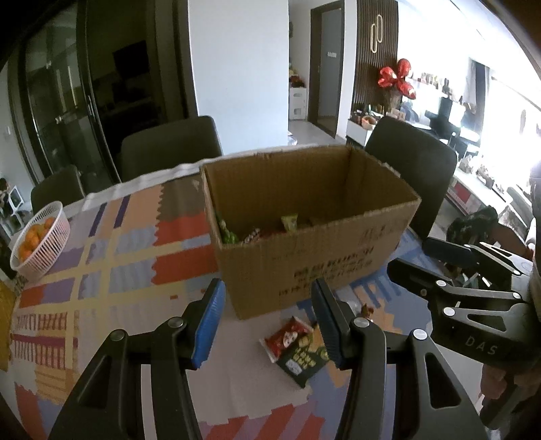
Euclidean distance the cardboard box at pixel (314, 257) to pixel (304, 149): 6.2 in
distance pixel (202, 151) to pixel (101, 220): 15.9 in
pixel (347, 197) distance from viewpoint: 13.5 in
far object pixel (291, 311) vs pixel (202, 151): Pixel (202, 151)
the cardboard box at pixel (314, 257) z distance from camera: 7.5 in
nearest pick (pixel (357, 141), pixel (304, 149)): Pixel (304, 149)
measured depth of pixel (275, 112): 48.4 in
